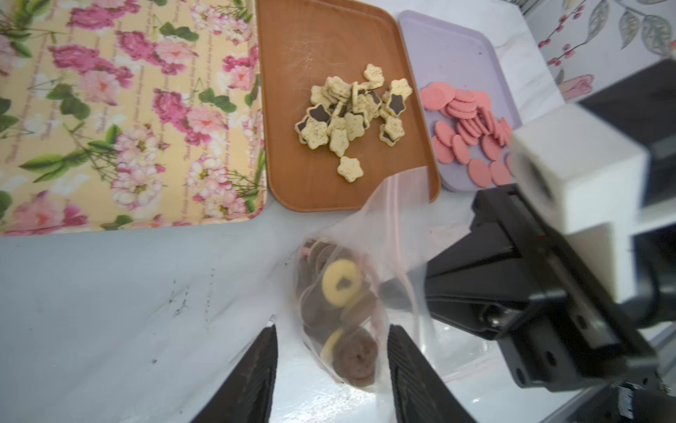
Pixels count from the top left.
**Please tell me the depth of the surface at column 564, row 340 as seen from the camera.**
around 11.4 centimetres

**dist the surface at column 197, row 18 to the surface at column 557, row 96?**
around 69.7 centimetres

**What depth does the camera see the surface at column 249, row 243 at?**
around 22.5 centimetres

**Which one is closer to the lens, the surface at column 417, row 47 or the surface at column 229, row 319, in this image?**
the surface at column 229, row 319

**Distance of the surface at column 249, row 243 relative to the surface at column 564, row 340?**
around 22.3 centimetres

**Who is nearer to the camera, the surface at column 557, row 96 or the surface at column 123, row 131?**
the surface at column 123, row 131

